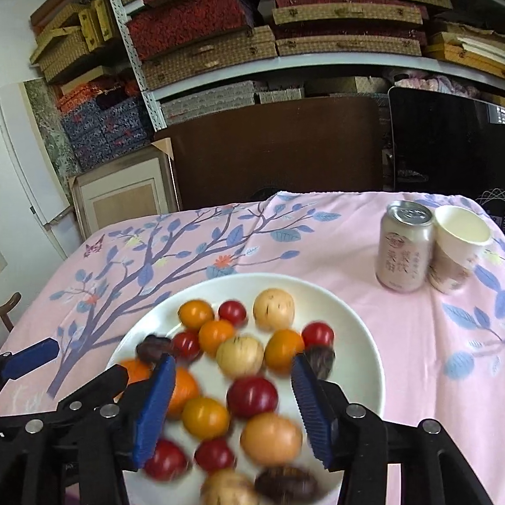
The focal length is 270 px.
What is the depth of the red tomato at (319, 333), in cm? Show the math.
Physical size ~ 3.0 cm
Edge pixels: (301, 334), (334, 333)
Apparent size = sqrt((334 - 301)**2 + (334 - 333)**2) = 33 px
Distance = focal length * physical size / apparent size = 270 * 3.0 / 33 = 24.5 cm
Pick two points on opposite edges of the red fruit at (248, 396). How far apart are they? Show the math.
Physical size ~ 4.0 cm
Edge pixels: (226, 403), (276, 389)
Apparent size = sqrt((276 - 226)**2 + (403 - 389)**2) = 52 px
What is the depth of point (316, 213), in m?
0.413
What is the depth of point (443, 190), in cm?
69.9
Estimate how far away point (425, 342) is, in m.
0.215
